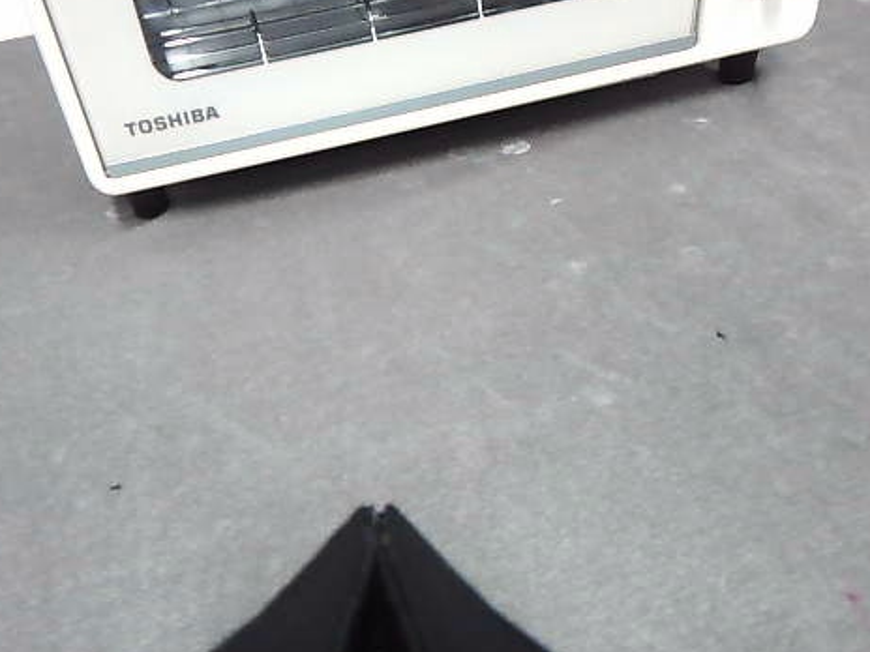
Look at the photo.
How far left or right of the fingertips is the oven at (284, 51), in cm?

Left: 4.2 centimetres

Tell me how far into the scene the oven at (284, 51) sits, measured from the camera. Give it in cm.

37.6 centimetres

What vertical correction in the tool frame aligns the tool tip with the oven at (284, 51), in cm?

Up: 6.8 centimetres

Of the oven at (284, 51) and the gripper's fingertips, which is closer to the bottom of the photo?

The gripper's fingertips

